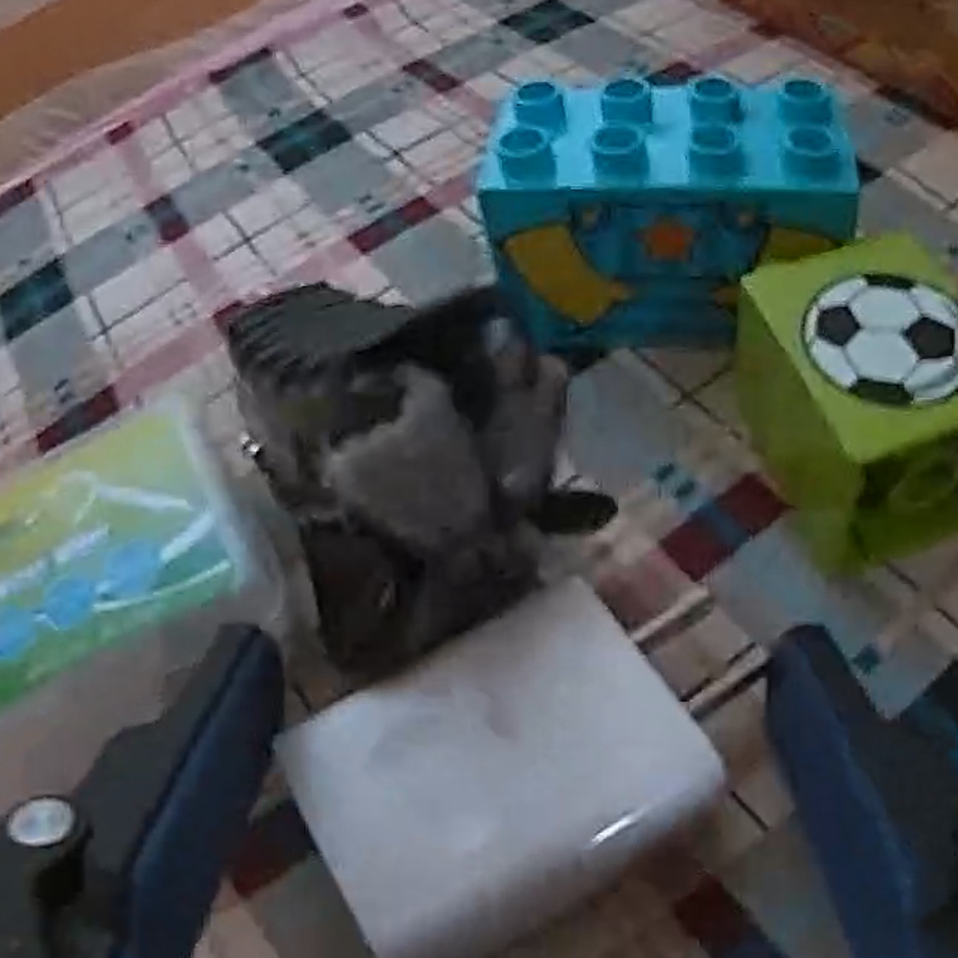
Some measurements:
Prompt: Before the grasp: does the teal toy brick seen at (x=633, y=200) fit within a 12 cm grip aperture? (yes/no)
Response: yes

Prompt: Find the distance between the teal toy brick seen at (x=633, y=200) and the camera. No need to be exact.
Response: Roughly 14 cm.

